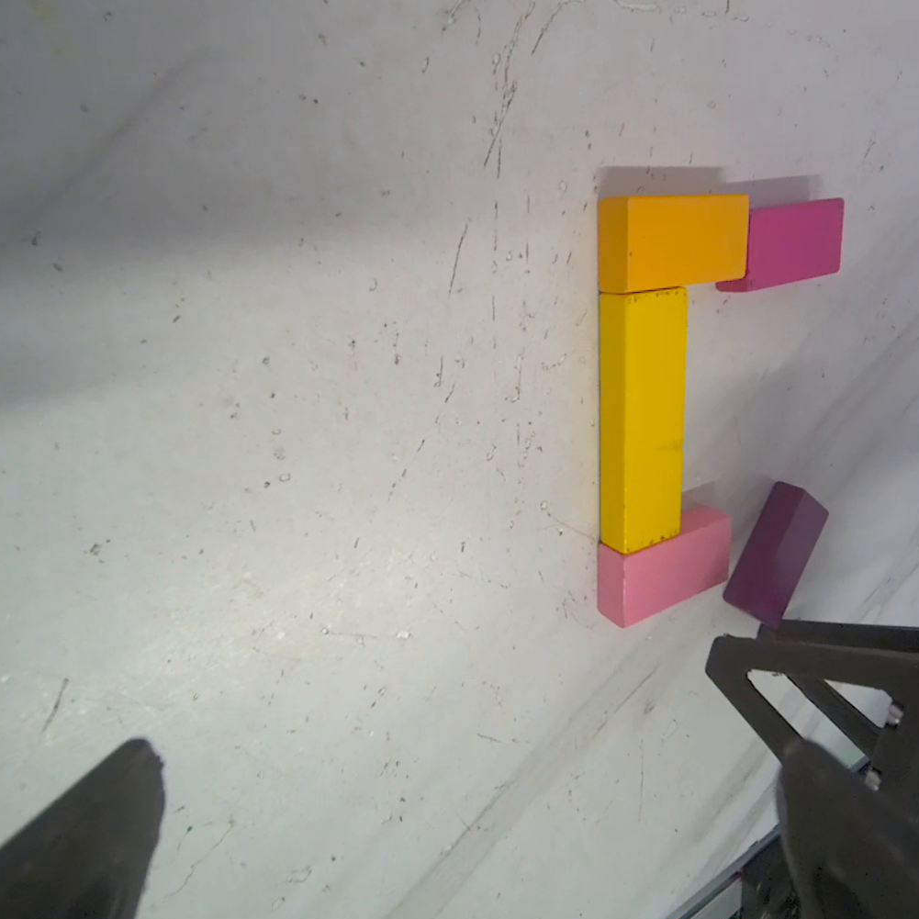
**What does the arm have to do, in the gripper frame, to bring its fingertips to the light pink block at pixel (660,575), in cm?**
7.2 cm to the right, 7.2 cm down and 13.1 cm forward.

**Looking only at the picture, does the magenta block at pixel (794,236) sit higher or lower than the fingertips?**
Higher.

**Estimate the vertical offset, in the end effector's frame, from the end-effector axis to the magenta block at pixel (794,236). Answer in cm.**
4.0 cm up.

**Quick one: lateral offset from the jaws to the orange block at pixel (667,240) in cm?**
6.5 cm to the right.

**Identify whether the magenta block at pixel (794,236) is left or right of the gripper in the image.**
Right.

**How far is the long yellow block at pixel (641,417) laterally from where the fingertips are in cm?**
5.9 cm to the right.

